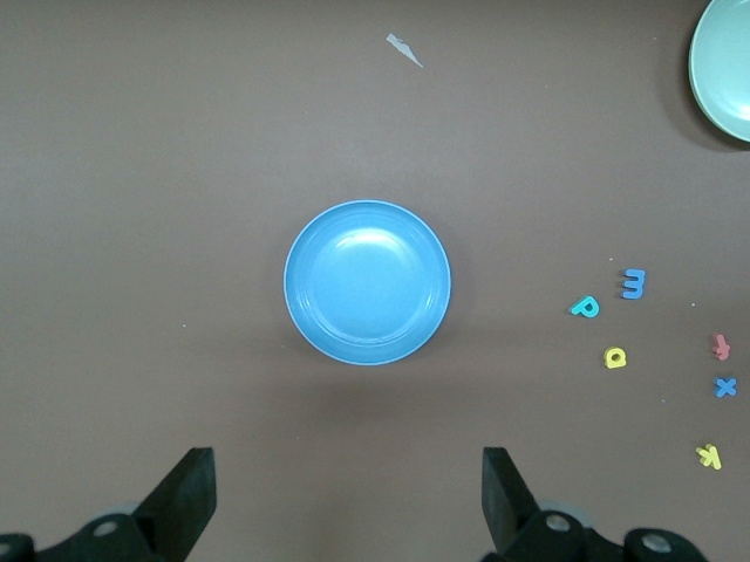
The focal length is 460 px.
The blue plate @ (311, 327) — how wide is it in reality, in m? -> ~0.198 m.
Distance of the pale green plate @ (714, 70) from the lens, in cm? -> ~53.1 cm.
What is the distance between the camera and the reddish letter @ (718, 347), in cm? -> ~56.9 cm.
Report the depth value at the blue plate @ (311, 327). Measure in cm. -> ~55.2 cm.
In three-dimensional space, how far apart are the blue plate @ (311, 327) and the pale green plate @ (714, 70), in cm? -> ~56.6 cm.
